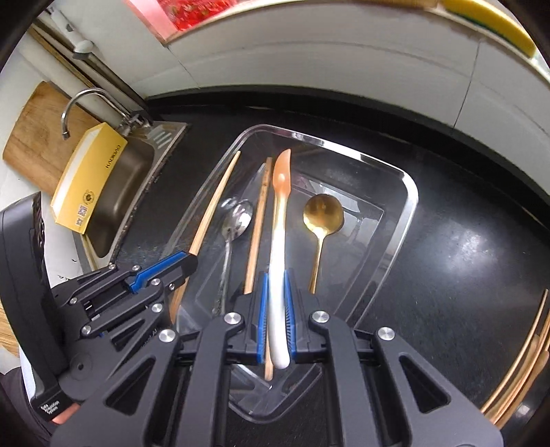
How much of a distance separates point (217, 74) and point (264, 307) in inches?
14.80

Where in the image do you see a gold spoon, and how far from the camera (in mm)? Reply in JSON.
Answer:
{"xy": [323, 213], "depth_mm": 207}

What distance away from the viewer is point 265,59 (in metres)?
0.22

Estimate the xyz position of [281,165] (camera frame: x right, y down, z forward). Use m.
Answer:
(0.004, -0.045, 0.152)

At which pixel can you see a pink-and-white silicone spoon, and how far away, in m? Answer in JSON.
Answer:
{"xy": [279, 220], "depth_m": 0.141}

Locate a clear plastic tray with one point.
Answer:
(409,203)

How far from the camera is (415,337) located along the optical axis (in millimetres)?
152

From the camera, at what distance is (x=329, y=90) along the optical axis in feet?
0.75

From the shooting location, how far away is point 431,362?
0.14 meters

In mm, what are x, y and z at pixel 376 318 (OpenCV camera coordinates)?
(97, 88, 173)

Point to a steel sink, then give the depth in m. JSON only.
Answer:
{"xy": [120, 193], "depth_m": 0.395}

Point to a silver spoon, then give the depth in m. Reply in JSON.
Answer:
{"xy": [235, 215], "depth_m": 0.254}

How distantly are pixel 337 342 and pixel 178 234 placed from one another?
212 mm

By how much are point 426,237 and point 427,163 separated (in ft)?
0.31

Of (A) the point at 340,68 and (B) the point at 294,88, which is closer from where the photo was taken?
(A) the point at 340,68

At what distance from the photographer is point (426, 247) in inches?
6.91

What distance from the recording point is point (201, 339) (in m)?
0.07

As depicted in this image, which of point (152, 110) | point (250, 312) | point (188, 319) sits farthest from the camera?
point (152, 110)

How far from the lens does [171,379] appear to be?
0.167ft

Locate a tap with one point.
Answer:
(65, 117)

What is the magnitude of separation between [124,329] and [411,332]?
0.758 ft

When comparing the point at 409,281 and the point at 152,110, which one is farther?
the point at 152,110

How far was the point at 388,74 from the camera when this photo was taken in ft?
0.52
